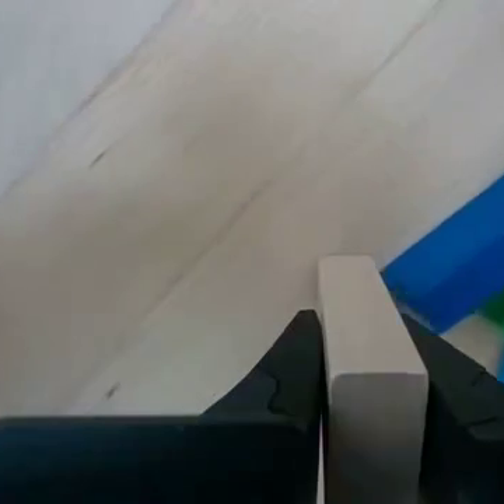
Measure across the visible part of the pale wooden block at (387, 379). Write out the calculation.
Physical size ≈ 1.5 cm
Opposite edges: (327, 381), (428, 378)
Size in pixels = √((428 - 327)² + (381 - 378)²) = 101 px
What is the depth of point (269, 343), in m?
0.14
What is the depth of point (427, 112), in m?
0.13
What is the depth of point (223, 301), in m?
0.13
